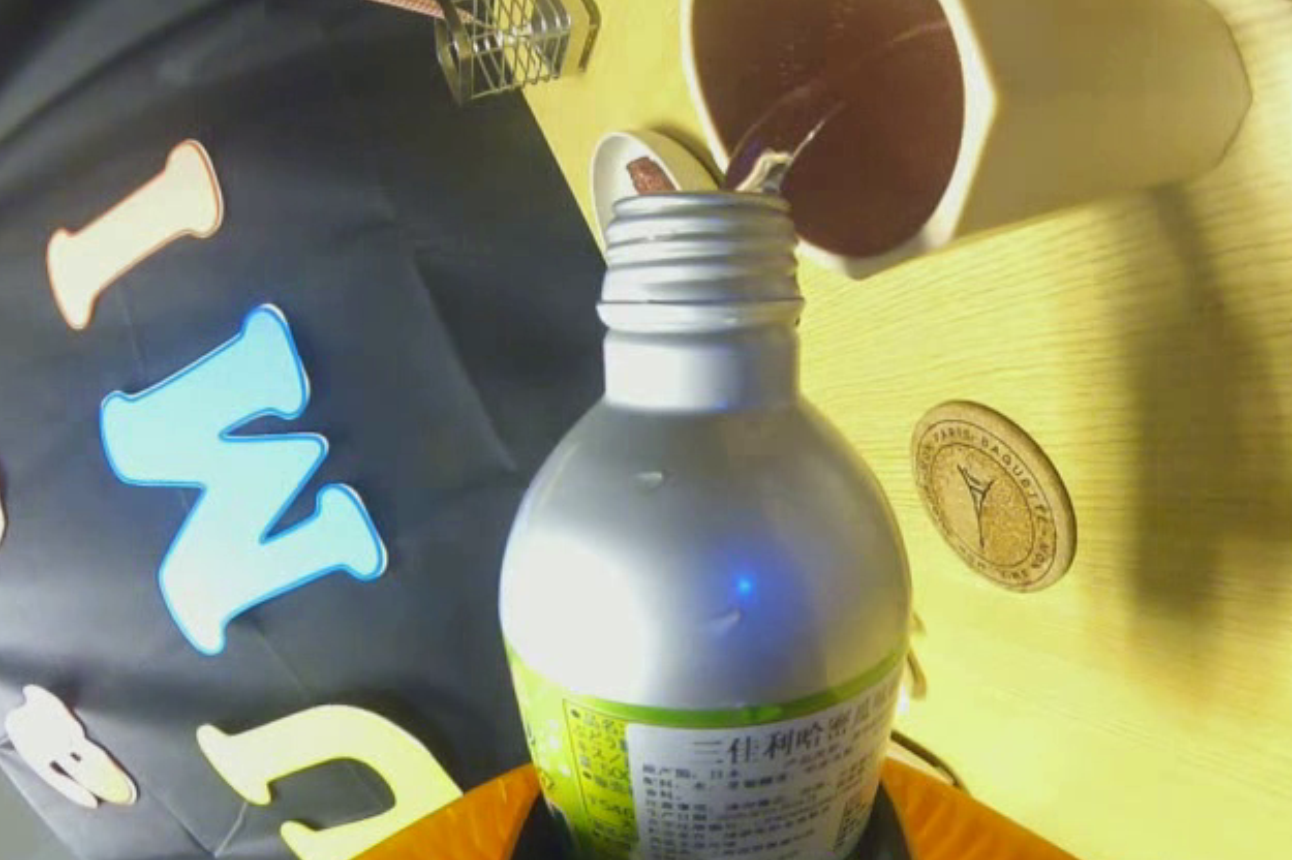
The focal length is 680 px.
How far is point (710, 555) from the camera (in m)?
0.080
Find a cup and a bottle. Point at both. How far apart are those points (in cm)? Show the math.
Cup: pixel (966, 69), depth ≈ 7.0 cm
Bottle: pixel (705, 594), depth ≈ 7.9 cm
Offset in the image plane ≈ 8.8 cm
Depth offset = 7.9 - 7.0 = 0.9 cm
Straight-line distance = sqrt(offset in the image plane^2 + depth offset^2) = sqrt(8.8^2 + 0.9^2) = 8.8 cm
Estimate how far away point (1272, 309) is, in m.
0.136
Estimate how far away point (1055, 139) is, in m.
0.082
